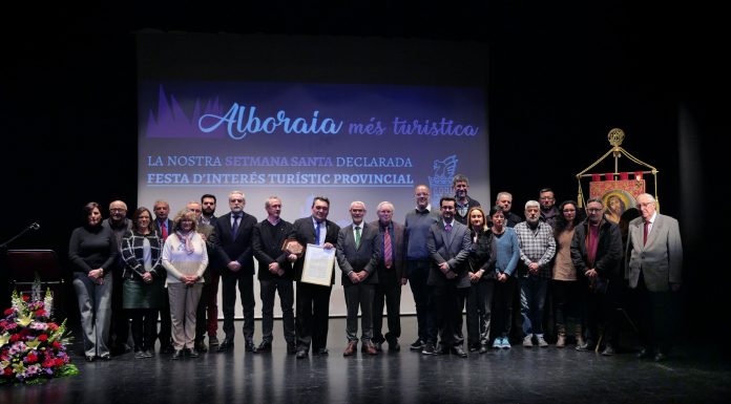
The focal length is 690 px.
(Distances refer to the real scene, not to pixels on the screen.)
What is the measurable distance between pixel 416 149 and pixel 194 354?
13.6 ft

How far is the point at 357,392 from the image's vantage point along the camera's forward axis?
15.6ft

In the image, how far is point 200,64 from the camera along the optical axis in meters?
8.72

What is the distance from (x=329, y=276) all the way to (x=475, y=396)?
6.35 feet

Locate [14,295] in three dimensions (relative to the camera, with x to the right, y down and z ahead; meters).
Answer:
(-2.86, 0.76, 5.60)

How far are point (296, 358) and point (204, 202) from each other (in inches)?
72.5

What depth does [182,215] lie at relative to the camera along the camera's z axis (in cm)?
609

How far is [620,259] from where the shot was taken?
6.15 m

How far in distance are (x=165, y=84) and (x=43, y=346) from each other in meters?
4.21

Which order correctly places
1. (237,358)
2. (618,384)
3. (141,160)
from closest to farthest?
(618,384) → (237,358) → (141,160)

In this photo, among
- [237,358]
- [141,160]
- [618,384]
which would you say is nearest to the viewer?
[618,384]

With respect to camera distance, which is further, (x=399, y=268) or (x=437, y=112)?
(x=437, y=112)

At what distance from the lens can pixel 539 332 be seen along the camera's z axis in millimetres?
6559

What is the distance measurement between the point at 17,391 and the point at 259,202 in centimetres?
421

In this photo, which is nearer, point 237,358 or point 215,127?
point 237,358

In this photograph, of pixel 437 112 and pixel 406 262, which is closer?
pixel 406 262

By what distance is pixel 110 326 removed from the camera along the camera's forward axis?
21.1 feet

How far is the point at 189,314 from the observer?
20.2ft

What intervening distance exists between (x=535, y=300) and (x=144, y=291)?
358cm

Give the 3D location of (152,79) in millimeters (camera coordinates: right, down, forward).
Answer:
(-2662, -1538, 8609)

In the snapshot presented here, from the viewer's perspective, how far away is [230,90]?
8.77m

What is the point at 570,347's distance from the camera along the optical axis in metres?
6.44

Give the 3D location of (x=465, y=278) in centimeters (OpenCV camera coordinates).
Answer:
(89, 68, 613)
